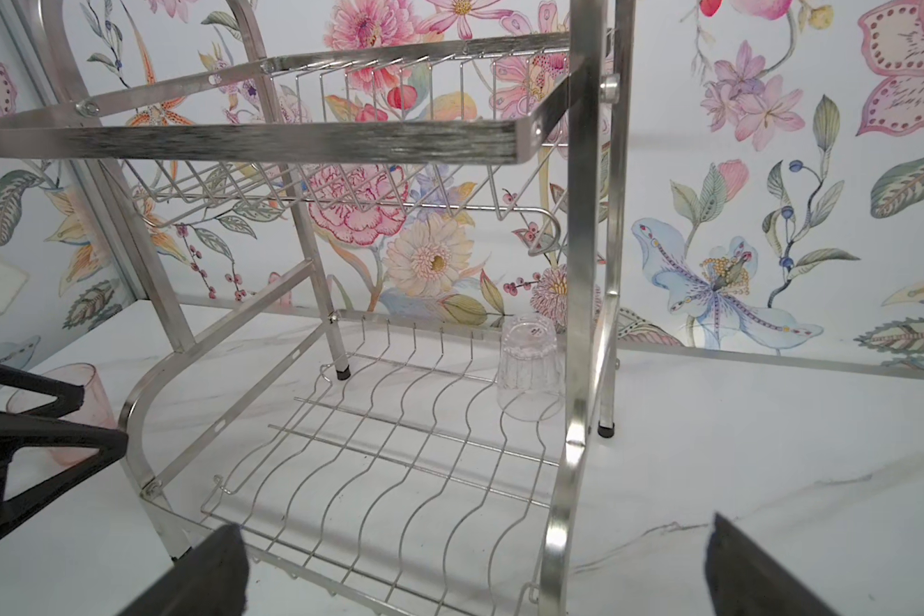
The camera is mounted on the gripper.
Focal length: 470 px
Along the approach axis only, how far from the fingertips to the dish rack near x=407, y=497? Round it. 23 centimeters along the approach axis.
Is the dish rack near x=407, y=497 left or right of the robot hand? Left!
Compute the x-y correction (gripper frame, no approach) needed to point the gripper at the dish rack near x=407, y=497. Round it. It's 5 centimeters to the left and 26 centimeters down.
